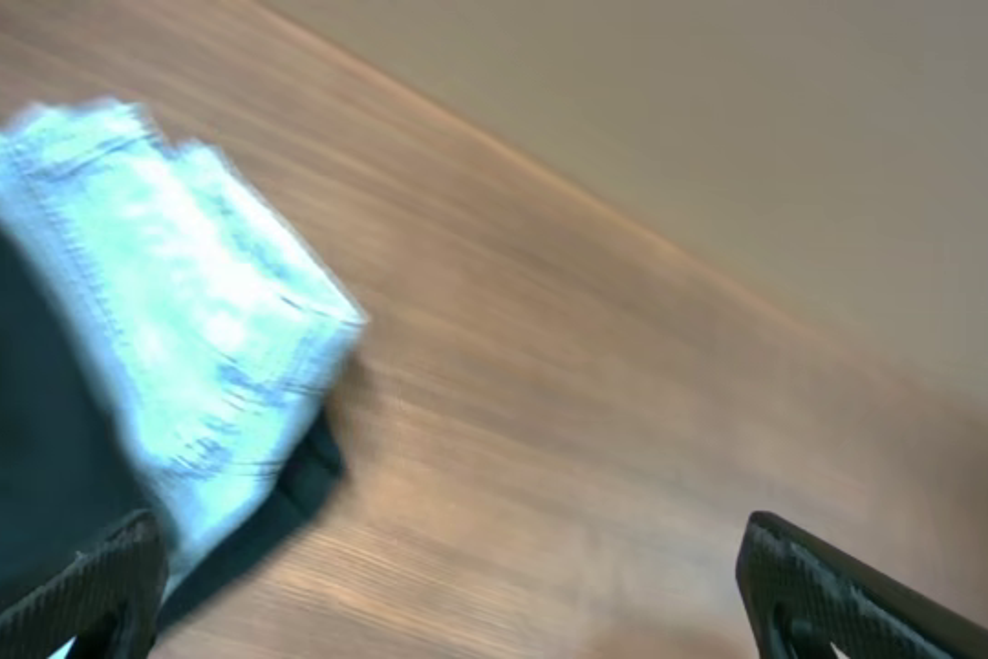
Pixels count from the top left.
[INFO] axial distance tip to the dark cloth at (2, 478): 5 in
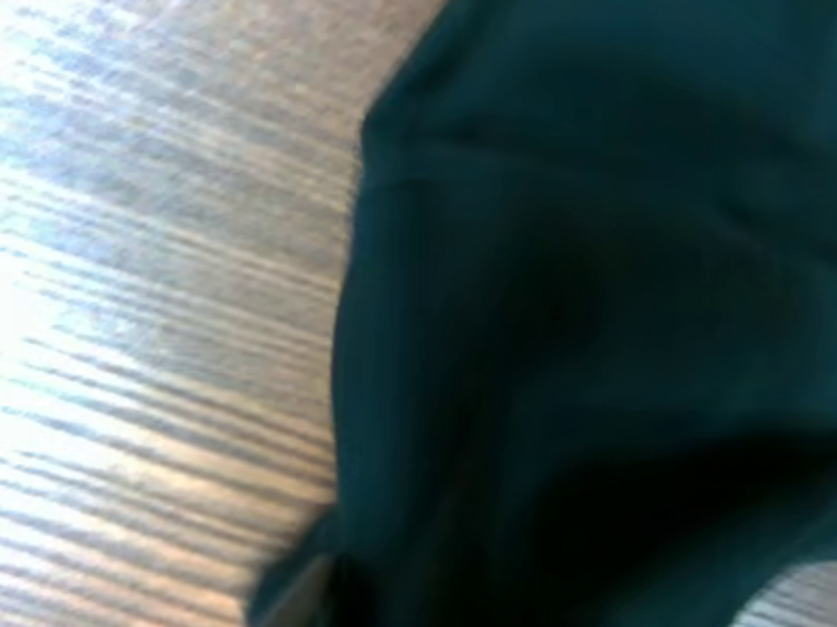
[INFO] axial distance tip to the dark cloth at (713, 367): 3 in
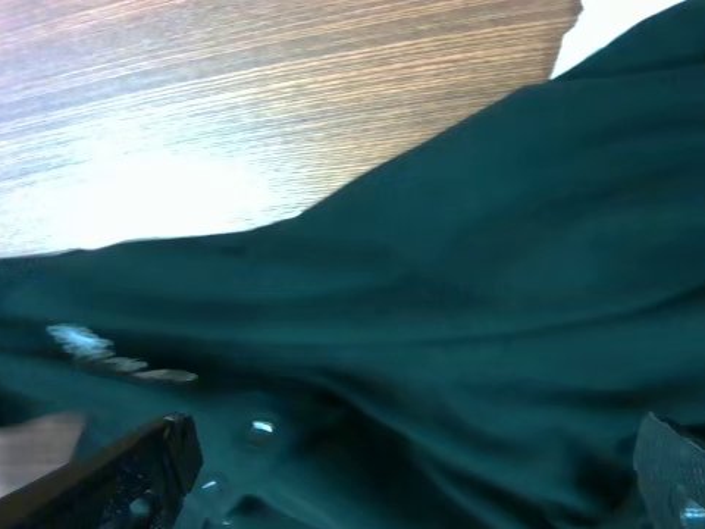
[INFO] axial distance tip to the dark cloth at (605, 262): 6 in
